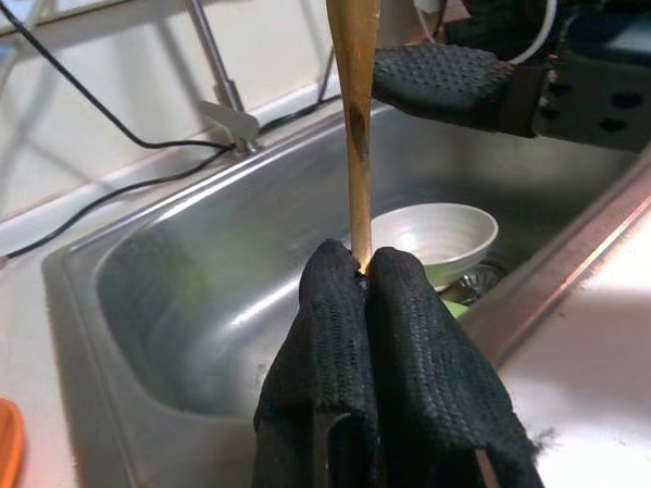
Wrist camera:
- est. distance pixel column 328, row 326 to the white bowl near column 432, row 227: 51.9 centimetres
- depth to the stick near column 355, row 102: 10.9 centimetres
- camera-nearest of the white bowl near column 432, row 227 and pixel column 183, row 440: Pixel column 183, row 440
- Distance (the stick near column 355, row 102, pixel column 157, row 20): 51.2 centimetres
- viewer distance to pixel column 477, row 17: 56.3 centimetres
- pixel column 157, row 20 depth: 51.6 centimetres
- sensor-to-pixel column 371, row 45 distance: 10.6 centimetres
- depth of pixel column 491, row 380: 6.3 centimetres
